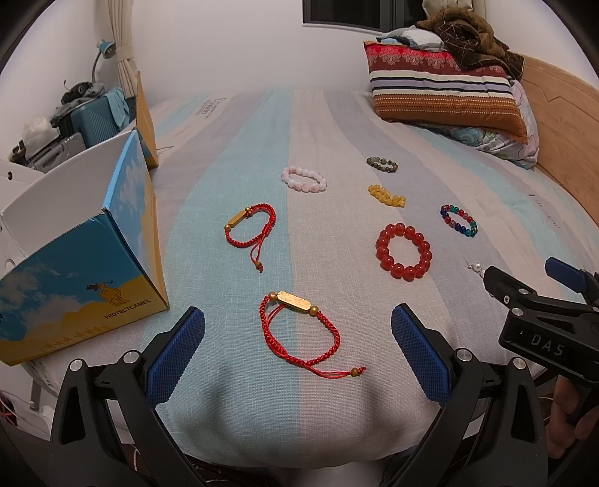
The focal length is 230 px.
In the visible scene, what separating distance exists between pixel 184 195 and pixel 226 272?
0.574ft

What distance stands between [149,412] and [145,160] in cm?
48.8

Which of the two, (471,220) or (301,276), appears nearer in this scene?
(301,276)

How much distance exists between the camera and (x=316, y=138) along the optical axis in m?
0.527

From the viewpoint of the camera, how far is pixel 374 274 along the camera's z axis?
219 mm

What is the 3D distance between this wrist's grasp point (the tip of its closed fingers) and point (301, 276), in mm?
87

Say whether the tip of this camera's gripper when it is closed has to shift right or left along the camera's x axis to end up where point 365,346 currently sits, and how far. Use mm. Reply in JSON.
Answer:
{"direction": "right", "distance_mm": 55}

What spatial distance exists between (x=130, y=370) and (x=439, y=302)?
24.2cm

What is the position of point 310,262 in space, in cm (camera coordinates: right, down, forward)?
(1.3, 1.7, 22.9)

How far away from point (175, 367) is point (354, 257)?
0.198 metres

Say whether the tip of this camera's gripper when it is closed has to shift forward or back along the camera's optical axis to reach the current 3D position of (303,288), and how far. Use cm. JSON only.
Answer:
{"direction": "forward", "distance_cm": 7.7}

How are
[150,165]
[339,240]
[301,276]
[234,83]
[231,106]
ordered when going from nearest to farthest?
1. [301,276]
2. [339,240]
3. [150,165]
4. [231,106]
5. [234,83]

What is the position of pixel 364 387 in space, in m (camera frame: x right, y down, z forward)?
(0.049, 0.106, 0.143)

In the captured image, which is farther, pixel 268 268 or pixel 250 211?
pixel 250 211

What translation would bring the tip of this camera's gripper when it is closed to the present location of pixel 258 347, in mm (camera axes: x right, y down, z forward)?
(-30, 46, 37)

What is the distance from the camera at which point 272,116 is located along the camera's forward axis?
0.704 metres

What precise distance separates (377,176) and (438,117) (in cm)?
62.1

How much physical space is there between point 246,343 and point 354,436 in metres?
0.112

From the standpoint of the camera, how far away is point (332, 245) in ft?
0.808

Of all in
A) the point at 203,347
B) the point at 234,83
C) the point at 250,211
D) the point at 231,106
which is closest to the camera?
the point at 203,347

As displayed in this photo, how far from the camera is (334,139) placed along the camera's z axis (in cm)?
52.3

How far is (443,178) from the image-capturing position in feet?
1.271

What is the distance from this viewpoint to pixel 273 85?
3.336 ft

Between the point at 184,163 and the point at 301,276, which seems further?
the point at 184,163

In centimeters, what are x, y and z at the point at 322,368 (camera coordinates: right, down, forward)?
(1.9, 9.2, 15.5)

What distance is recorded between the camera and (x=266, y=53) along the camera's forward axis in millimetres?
888

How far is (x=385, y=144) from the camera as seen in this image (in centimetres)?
51.8
